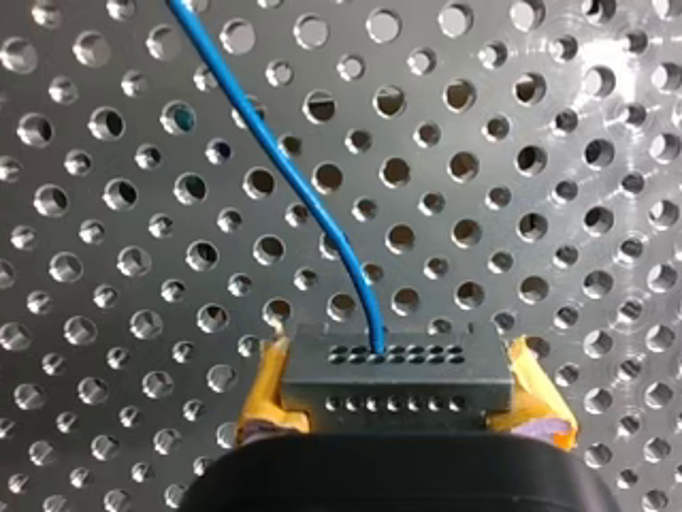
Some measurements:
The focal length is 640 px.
### What's the depth to the connector @ 397,370?
11.5 centimetres

### What's the depth to the point at 75,109?
18.8 centimetres

### What's the depth to the point at 410,308?
20.2 centimetres

### What's the depth to the point at 510,254?
19.6 centimetres

### What's the depth to the point at 371,210?
19.7 centimetres

